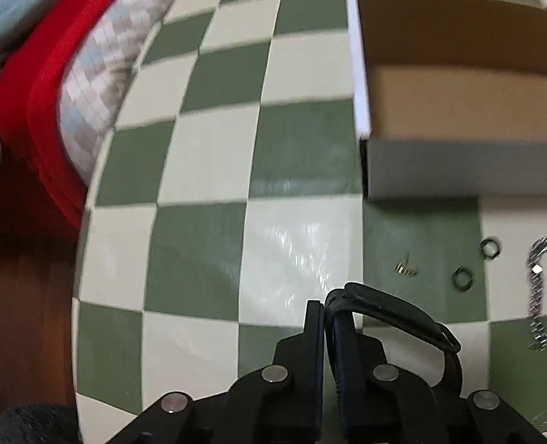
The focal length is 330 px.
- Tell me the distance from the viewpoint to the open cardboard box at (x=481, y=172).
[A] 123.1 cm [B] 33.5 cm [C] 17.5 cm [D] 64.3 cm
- C
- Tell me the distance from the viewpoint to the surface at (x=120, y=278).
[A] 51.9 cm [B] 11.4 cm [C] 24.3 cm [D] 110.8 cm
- C
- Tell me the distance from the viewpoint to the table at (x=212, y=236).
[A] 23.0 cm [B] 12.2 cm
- A
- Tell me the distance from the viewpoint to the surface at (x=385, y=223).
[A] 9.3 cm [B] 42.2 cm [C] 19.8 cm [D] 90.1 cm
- C
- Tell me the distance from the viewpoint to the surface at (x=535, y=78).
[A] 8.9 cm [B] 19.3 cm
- B
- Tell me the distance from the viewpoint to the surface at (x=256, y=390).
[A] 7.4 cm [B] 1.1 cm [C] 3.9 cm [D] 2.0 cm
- A
